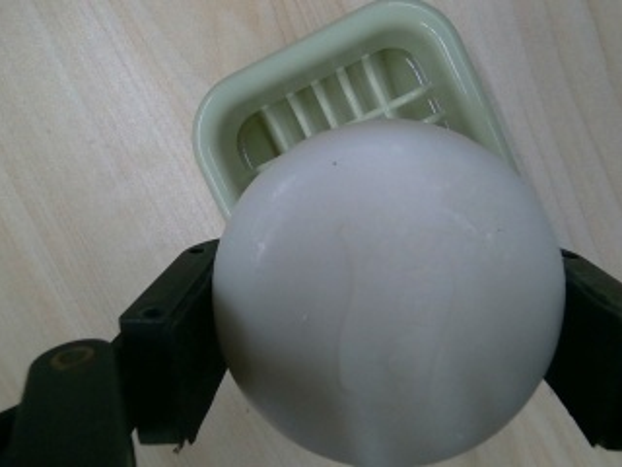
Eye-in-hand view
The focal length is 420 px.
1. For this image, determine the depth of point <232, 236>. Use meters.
0.074 meters
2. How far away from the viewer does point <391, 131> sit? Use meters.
0.070 meters
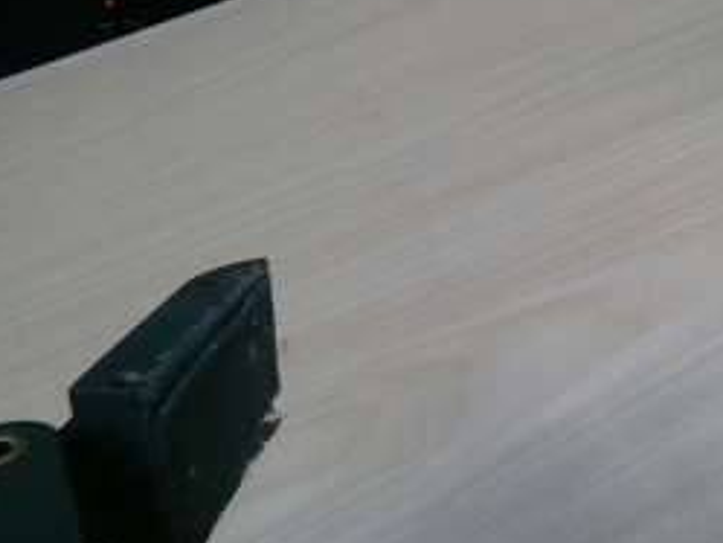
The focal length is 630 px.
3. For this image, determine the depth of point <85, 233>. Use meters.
0.299 meters
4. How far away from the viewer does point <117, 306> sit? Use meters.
0.259 meters
